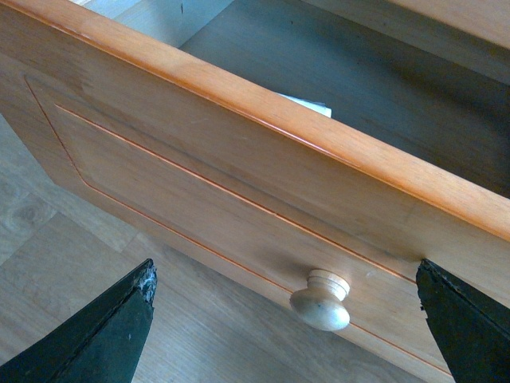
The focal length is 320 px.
the drawer @ (240,183) left or right of hand: left
TCP approach offset of the knob @ (320,300): 0.5cm
approach-axis distance from the fingertips to the drawer @ (240,183): 2.0cm
the knob @ (320,300) left-right offset from the fingertips: right: 1.6cm
Tool tip up/down in camera frame to the knob @ (320,300): down
